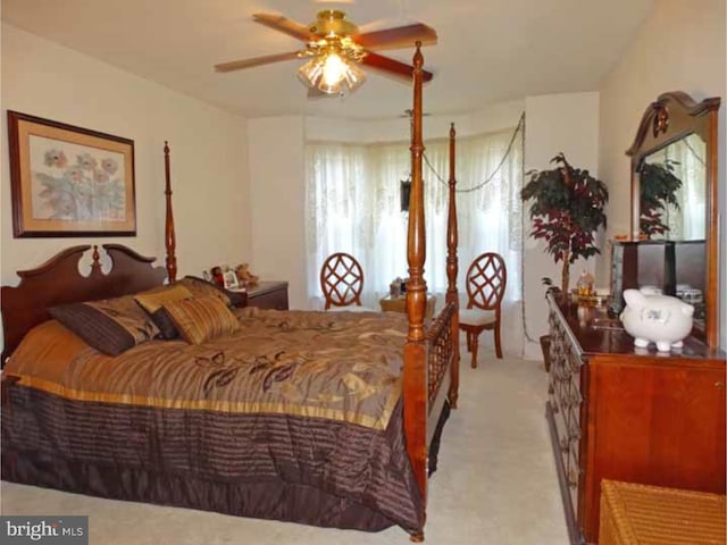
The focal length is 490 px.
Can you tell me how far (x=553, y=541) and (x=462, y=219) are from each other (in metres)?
3.74

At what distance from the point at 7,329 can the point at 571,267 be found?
4367mm

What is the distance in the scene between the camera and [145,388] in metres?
2.30

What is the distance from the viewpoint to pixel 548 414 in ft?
10.8

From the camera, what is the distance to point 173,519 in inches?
89.8

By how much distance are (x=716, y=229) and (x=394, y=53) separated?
243 centimetres

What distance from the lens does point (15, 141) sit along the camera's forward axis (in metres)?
2.80

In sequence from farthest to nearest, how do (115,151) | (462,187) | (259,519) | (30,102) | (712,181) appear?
(462,187) > (115,151) > (30,102) > (259,519) > (712,181)

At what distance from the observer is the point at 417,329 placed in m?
2.09

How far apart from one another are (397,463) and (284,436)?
50cm

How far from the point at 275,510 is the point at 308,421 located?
51 cm

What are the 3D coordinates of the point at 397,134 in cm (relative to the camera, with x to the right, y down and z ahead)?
(38, -158, 557)

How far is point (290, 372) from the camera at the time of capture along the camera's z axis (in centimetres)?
222

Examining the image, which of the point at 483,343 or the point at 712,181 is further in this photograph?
the point at 483,343

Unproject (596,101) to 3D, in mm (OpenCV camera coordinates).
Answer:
(2113, -1547, 4391)

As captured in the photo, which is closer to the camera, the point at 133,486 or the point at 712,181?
the point at 712,181

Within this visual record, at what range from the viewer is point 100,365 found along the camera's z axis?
7.93 ft

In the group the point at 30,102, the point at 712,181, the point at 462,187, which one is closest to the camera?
the point at 712,181

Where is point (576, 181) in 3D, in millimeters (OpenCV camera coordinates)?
(1772, -761, 4035)

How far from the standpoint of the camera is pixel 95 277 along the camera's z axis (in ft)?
10.4

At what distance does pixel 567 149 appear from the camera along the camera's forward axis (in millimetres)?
4531

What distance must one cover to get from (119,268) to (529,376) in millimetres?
3438

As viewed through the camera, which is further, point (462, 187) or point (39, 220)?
point (462, 187)
